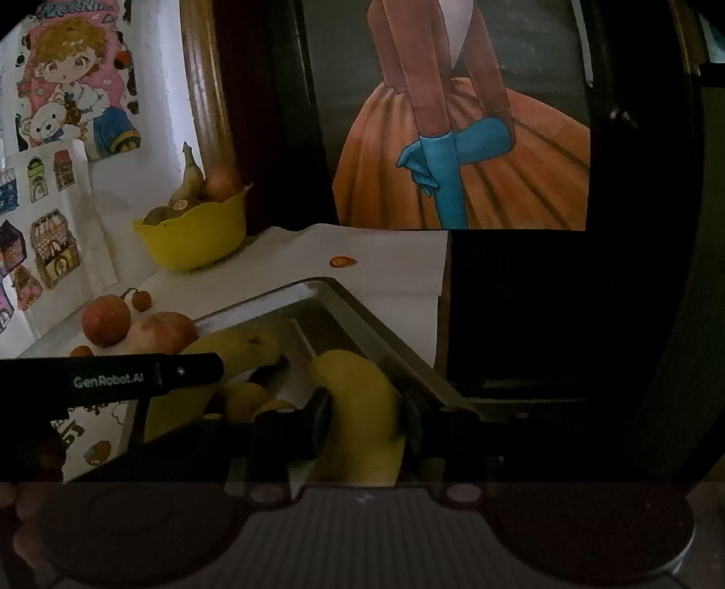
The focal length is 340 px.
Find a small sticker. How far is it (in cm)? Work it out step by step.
Position in the image: (340, 260)
Edges: (329, 262), (357, 262)
Size in pixels = 357 - 329 = 28 px
Actual size ≈ 3.6 cm
Depth = focal length · actual size / size in pixels = 340 · 3.6 / 28 = 43.7 cm
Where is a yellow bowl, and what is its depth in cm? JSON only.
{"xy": [187, 242], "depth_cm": 42.7}
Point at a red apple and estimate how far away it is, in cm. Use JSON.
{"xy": [167, 332], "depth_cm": 21.7}
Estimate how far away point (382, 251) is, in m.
0.43
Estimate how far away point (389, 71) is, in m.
0.57
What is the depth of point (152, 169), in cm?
49.1
